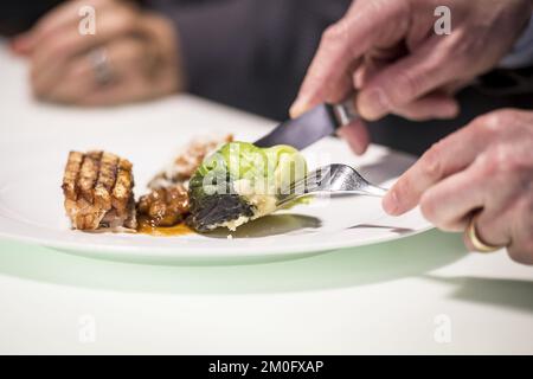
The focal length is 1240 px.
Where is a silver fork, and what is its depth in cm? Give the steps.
Location: (329, 184)
Edges: (277, 196), (386, 190)
Size in the image = sqrt((386 - 277)**2 + (196 - 190)**2) = 109 px
Real size ~ 6.5 cm
Distance = focal length * real size / size in the image = 1240 * 6.5 / 109 = 73.9 cm
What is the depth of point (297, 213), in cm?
76.1
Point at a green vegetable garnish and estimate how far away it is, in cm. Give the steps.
Location: (242, 184)
Edges: (187, 220), (300, 154)
Size in the image = sqrt((300 - 187)**2 + (220 - 154)**2) = 131 px
Real size ~ 7.8 cm
Distance = focal length * real size / size in the image = 1240 * 7.8 / 131 = 73.8 cm
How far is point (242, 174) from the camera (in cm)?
74.0
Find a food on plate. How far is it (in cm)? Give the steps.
Location: (180, 187)
Edges: (64, 201), (303, 175)
Size in the image = sqrt((303 - 64)**2 + (201 - 175)**2) = 240 px
Real size ~ 14.5 cm
Distance = focal length * real size / size in the image = 1240 * 14.5 / 240 = 74.9 cm
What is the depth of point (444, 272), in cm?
71.7
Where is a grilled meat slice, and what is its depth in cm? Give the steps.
Location: (98, 192)
Edges: (78, 152), (117, 230)
Size in the image = sqrt((117 - 78)**2 + (230 - 152)**2) = 87 px
Real size ~ 5.2 cm
Distance = focal length * real size / size in the image = 1240 * 5.2 / 87 = 74.1 cm
